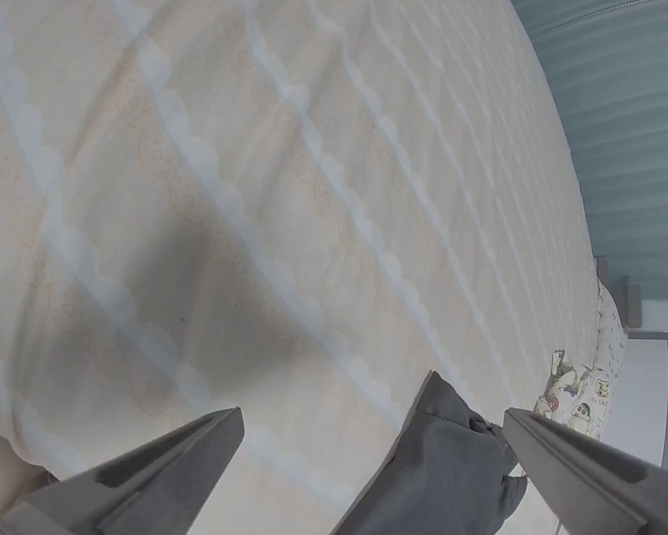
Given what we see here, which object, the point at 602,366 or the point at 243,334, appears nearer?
the point at 243,334

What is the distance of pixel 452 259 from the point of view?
0.26 m

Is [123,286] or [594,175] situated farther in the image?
[594,175]

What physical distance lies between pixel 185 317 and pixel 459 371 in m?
0.25

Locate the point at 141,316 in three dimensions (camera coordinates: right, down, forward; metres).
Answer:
(-0.087, 0.021, 0.116)

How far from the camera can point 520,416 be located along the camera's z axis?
6.8cm

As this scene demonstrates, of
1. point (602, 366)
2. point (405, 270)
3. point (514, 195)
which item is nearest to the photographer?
point (405, 270)

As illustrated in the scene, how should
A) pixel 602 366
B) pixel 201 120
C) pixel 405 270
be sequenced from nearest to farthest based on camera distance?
pixel 201 120, pixel 405 270, pixel 602 366

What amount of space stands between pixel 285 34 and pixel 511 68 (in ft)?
1.92

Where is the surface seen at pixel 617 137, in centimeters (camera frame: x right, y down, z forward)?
(128.7, -63.0, 86.4)

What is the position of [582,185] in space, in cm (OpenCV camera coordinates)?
(127.7, -44.8, 112.1)

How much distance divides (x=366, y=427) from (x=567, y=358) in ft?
2.02

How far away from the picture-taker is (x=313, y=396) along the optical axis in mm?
165

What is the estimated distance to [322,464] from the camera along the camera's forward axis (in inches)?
6.47

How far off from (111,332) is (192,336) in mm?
37

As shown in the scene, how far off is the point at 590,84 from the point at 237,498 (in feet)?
5.43

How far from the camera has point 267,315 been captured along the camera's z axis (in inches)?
5.98

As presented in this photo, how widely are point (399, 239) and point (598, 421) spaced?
0.64 m

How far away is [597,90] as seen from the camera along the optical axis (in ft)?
2.67

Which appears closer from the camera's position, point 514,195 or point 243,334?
point 243,334

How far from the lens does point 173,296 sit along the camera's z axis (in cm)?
12.5

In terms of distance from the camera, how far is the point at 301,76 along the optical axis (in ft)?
0.55

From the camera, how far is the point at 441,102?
0.27 m
